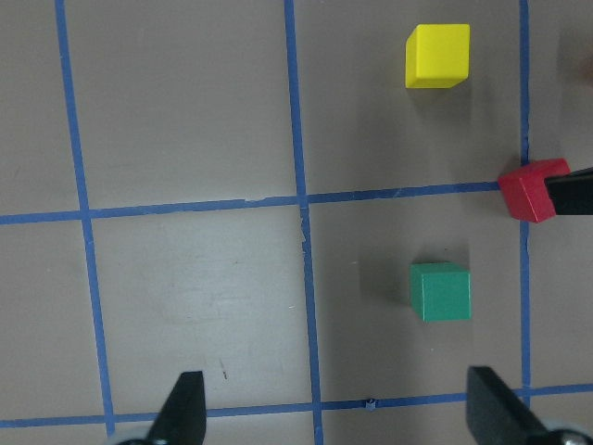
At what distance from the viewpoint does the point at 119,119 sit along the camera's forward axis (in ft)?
1.51

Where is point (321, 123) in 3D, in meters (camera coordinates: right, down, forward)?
(0.024, -0.107, 0.459)

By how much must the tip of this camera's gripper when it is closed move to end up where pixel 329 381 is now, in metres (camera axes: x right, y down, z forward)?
(0.022, 0.122, 0.331)

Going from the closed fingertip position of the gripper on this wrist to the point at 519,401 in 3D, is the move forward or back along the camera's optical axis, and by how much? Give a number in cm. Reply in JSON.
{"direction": "back", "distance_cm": 4.0}

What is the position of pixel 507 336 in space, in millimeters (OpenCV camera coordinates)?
(235, 127, 484)

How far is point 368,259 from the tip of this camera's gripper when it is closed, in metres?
0.32

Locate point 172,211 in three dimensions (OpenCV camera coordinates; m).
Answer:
(-0.138, -0.014, 0.470)

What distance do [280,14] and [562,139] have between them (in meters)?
0.33

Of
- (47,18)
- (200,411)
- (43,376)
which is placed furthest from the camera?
(43,376)

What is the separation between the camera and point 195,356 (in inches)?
19.25

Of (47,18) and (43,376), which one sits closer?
(47,18)

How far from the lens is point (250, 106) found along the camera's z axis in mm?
458

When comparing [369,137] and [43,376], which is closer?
[369,137]

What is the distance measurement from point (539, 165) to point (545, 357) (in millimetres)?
220

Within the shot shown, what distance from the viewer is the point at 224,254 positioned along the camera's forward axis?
0.48 meters

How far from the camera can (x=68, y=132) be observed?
461mm

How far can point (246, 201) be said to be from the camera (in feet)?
1.54

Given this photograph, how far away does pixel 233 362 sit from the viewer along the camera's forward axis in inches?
19.27

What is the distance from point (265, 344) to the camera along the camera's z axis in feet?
1.60

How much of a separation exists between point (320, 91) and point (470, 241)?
0.23 metres

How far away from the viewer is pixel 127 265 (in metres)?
0.48

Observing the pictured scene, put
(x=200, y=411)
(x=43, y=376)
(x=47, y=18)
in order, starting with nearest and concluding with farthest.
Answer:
(x=200, y=411)
(x=47, y=18)
(x=43, y=376)

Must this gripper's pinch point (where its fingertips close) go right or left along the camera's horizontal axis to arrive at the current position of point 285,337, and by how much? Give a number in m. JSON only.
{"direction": "left", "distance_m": 0.027}

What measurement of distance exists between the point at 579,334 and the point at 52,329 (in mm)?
597

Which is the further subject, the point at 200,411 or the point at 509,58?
the point at 509,58

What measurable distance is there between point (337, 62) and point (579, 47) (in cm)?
25.5

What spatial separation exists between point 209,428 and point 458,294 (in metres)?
0.32
